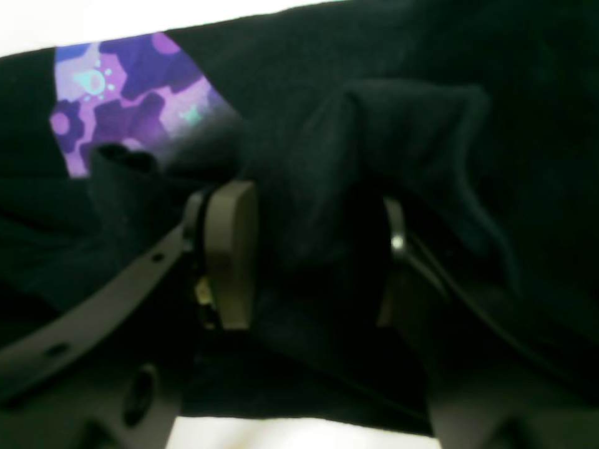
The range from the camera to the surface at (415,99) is 97 millimetres.
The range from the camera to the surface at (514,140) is 106 millimetres.
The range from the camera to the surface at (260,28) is 128 millimetres.
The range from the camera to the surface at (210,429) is 134 millimetres.
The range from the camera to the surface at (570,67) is 104 millimetres.
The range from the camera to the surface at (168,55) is 132 millimetres.
